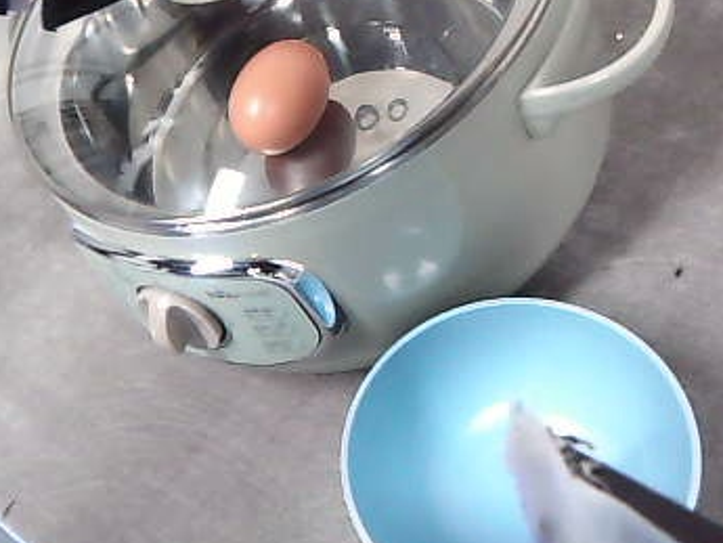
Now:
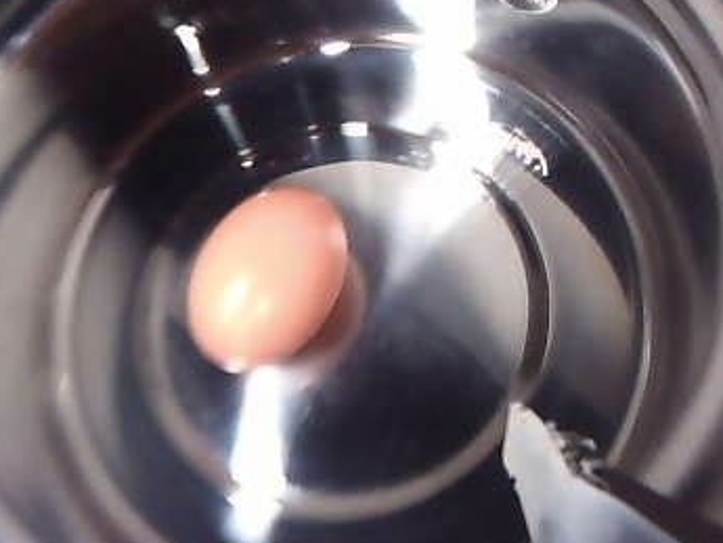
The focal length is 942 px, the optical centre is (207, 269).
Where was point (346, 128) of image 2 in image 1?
[329, 35]
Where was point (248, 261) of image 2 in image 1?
[261, 85]
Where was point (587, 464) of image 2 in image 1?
on the gripper
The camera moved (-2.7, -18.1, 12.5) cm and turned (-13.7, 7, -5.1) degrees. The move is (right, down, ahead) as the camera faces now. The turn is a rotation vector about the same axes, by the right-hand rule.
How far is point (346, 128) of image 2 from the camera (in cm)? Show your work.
Same point in image 1: (329, 35)
Lens distortion: small
Without the rotation = (329, 35) rotated by (13.7, -7, 5.1) degrees = (251, -212)
Shift in y = -212 - 128 = -340 px
Pixels from centre = -212 - 269 = -481 px
Depth = (focal length * move down - pixels from centre * move ahead) / shift = (942 * (-18.1) - (-481) * 12.5) / (-340) = (-17050.2 - (-6012.5)) / (-340) = -11037.7 / (-340) = 32.5 cm
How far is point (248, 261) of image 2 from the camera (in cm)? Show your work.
Same point in image 1: (261, 85)
Lens distortion: small
Without the rotation = (261, 85) rotated by (13.7, -7, 5.1) degrees = (173, -164)
Shift in y = -164 - 261 = -425 px
Pixels from centre = -164 - 269 = -433 px
Depth = (focal length * move down - pixels from centre * move ahead) / shift = (942 * (-18.1) - (-433) * 12.5) / (-425) = (-17050.2 - (-5412.5)) / (-425) = -11637.7 / (-425) = 27.4 cm
